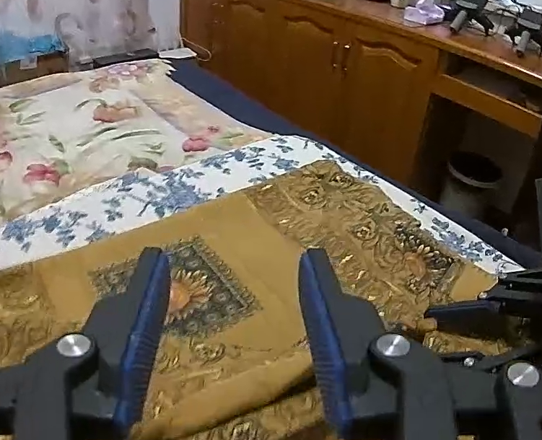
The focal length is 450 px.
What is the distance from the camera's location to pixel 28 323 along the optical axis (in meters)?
0.287

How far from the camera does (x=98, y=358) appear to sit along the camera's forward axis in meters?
0.078

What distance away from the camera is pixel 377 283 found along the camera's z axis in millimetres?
366

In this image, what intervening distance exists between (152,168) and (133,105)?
1.175 ft

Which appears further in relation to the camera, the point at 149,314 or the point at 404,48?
the point at 404,48

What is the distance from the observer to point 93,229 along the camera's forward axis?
0.393 metres

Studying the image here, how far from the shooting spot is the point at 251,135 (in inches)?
44.69

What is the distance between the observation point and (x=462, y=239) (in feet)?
1.428

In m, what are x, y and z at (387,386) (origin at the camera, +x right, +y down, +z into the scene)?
(0.021, 0.031, 0.075)

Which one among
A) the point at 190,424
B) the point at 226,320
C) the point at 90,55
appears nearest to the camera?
the point at 190,424

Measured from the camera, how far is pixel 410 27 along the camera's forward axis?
1.331 m

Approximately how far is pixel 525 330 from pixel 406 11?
1.411 metres

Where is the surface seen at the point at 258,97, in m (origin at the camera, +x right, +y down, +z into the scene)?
(-0.054, -0.563, 1.992)

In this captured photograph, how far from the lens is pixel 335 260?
38.4 cm

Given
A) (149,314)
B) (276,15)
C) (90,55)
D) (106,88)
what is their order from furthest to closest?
(90,55), (276,15), (106,88), (149,314)

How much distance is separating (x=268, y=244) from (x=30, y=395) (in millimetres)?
334

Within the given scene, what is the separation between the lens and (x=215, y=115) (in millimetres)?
1208

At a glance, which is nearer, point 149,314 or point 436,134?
point 149,314

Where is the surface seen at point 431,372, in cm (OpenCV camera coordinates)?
(2.9, 2.8, 7.4)

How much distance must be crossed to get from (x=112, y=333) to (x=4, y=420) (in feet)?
0.097

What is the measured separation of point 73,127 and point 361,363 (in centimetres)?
117.4

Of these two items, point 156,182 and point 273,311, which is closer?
point 273,311

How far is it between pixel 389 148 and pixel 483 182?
39.9 cm
